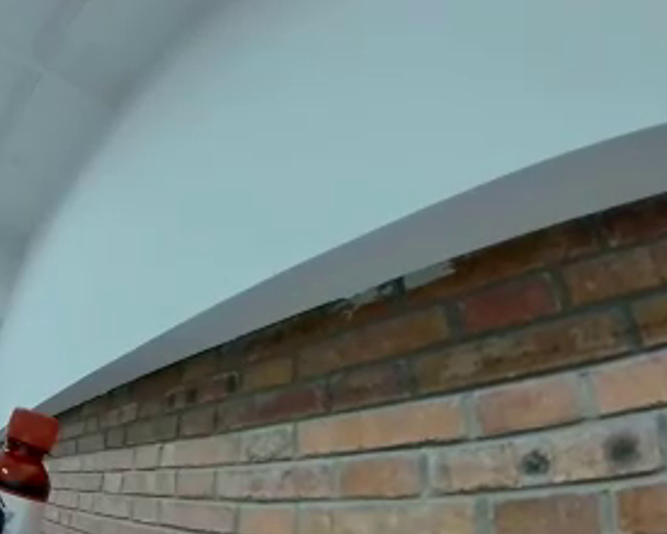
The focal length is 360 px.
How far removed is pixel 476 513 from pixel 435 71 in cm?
48.2

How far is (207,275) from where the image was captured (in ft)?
1.68

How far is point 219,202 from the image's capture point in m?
0.58

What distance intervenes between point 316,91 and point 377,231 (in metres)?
0.29

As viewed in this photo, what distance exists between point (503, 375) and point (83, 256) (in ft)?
3.86

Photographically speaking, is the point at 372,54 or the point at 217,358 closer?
the point at 372,54

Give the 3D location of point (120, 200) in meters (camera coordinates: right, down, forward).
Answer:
(-0.588, -0.215, 0.962)

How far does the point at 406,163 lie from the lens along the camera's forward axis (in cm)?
38.6

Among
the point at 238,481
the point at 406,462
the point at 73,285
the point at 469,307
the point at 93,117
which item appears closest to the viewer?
the point at 406,462

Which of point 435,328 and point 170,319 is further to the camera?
point 170,319

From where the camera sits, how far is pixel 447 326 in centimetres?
43.3

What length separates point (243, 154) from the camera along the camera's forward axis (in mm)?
600

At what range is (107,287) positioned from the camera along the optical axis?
76.5 cm

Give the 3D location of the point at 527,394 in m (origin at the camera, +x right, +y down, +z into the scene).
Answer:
(0.205, 0.121, 0.345)

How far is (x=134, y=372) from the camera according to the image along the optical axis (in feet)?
2.22

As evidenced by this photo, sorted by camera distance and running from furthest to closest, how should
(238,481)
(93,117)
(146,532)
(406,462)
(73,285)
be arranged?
(93,117), (73,285), (146,532), (238,481), (406,462)

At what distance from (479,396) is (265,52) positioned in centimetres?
76.5

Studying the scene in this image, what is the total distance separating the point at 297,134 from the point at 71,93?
207.3 centimetres

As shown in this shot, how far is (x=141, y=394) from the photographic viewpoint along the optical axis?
0.77m

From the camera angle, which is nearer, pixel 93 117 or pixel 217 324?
pixel 217 324

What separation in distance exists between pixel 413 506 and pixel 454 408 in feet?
0.39

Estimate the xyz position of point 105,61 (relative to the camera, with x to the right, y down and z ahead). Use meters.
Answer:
(-1.142, -1.160, 1.727)

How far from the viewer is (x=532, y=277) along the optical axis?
40.3 cm
